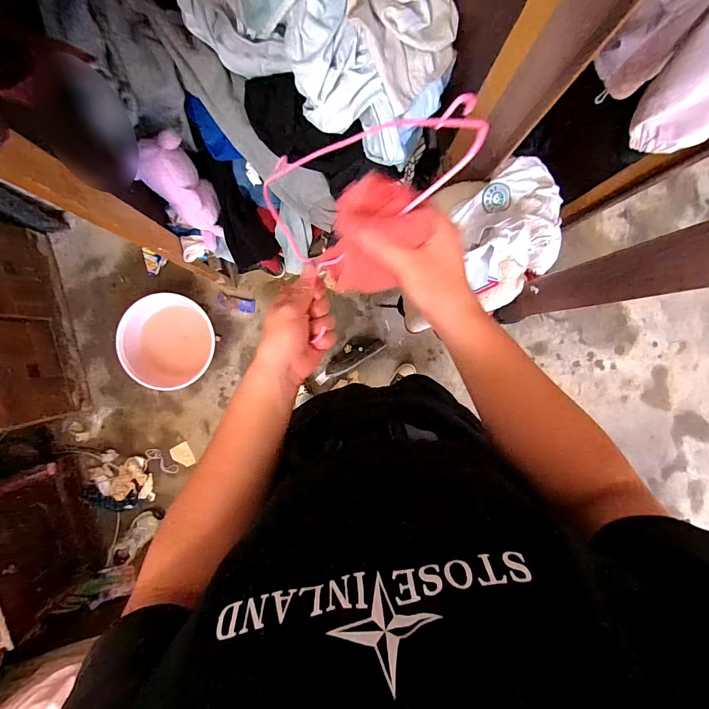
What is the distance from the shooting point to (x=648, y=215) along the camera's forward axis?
147.0cm

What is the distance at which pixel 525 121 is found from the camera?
1.726 feet

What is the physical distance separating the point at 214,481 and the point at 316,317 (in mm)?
211

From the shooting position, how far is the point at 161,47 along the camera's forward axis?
0.678 metres

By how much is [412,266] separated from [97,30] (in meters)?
0.746

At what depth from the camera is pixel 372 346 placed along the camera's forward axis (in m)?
1.454

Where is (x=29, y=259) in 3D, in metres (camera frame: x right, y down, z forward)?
(-1.181, -0.345, 1.263)

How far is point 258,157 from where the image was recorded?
0.797 metres

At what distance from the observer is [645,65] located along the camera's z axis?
24.43 inches

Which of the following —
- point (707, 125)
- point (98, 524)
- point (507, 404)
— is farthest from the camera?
point (98, 524)

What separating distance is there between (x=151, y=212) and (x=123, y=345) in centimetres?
68.1

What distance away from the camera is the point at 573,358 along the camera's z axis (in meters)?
1.462

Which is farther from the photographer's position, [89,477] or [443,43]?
[89,477]

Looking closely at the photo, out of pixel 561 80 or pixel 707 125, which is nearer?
pixel 561 80

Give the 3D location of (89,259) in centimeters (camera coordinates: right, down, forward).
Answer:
(-108.1, -38.7, 141.7)

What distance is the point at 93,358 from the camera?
1439 millimetres

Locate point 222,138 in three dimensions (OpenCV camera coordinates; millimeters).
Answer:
(-302, -495, 797)

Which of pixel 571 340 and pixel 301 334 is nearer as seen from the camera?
pixel 301 334

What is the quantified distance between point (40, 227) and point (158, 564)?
64.05 inches

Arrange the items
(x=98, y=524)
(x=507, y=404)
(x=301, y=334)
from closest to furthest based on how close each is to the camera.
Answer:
(x=507, y=404) < (x=301, y=334) < (x=98, y=524)

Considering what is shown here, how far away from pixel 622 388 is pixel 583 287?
1.180 metres

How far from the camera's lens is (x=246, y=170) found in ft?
2.873

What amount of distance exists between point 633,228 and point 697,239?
4.673ft
